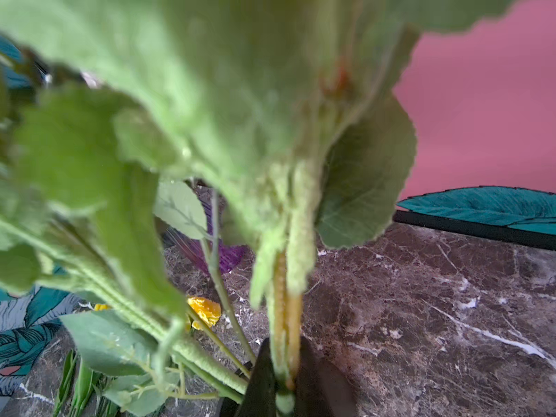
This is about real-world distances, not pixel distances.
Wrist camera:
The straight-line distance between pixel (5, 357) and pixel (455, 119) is 0.910 metres.
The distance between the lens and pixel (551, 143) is 0.257 metres.
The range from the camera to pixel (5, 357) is 0.496 metres.
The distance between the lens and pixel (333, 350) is 0.339 metres.
